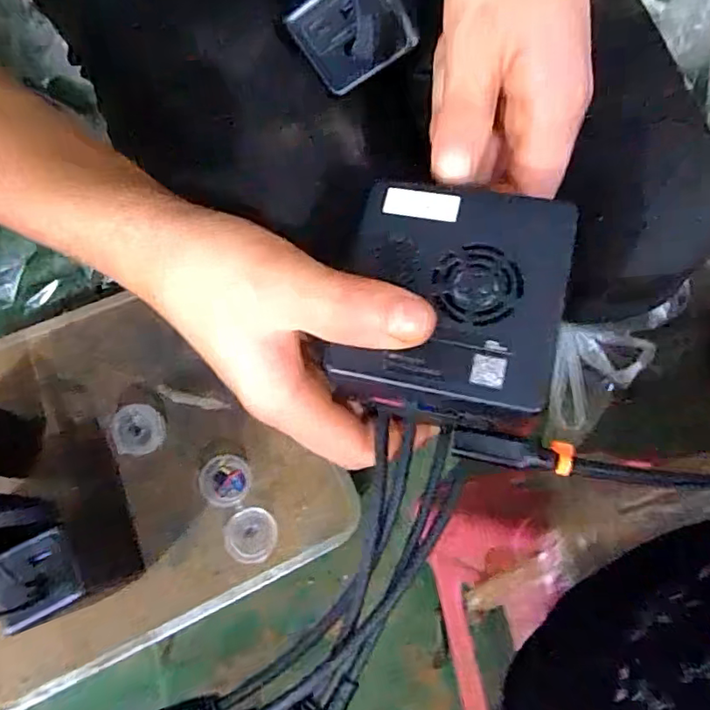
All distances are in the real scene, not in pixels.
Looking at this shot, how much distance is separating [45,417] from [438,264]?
1.428 ft

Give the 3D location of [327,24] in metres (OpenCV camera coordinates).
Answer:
(-0.013, -0.161, 0.267)

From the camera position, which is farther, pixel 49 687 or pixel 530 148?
pixel 49 687

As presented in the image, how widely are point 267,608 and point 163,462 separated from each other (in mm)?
195

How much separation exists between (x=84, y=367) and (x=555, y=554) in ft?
1.375

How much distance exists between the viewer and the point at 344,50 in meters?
0.274

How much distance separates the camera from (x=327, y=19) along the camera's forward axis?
26.5cm

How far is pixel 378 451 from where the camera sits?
0.208 meters

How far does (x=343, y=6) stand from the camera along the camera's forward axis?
259mm

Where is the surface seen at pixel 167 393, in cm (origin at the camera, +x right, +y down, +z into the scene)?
(-17.1, 3.6, 50.1)

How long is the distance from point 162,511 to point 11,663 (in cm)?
15.3

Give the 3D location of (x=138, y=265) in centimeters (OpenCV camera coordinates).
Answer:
(-7.6, -3.2, 19.3)

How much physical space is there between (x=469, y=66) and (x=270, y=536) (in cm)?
37.6

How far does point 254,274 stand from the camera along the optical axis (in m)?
0.178

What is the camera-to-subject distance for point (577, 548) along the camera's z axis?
0.355 metres

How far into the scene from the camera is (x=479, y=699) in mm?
481

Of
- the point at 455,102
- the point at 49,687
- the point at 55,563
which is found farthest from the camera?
the point at 49,687

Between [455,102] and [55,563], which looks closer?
[455,102]

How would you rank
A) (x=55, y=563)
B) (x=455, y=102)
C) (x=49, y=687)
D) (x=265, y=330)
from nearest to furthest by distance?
(x=265, y=330) → (x=455, y=102) → (x=55, y=563) → (x=49, y=687)

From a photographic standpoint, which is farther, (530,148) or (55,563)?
(55,563)

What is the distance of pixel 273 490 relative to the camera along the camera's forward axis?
487mm

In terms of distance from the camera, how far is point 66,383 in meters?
0.496

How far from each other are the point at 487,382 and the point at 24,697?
466 millimetres
